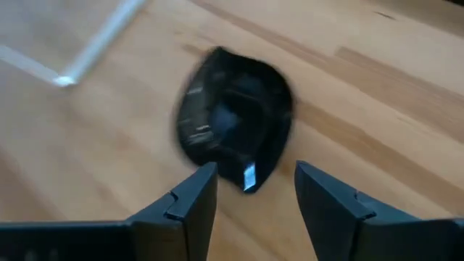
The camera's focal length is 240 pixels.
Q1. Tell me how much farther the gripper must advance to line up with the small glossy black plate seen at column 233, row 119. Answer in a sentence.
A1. The along-axis distance from the fingertips to the small glossy black plate works out to 6.8cm.

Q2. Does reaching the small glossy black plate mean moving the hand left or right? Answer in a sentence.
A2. Relative to the gripper, the small glossy black plate is on the left.

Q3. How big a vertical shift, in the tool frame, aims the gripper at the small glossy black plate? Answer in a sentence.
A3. To line the gripper up with the small glossy black plate in its own frame, it must move 0.3cm up.

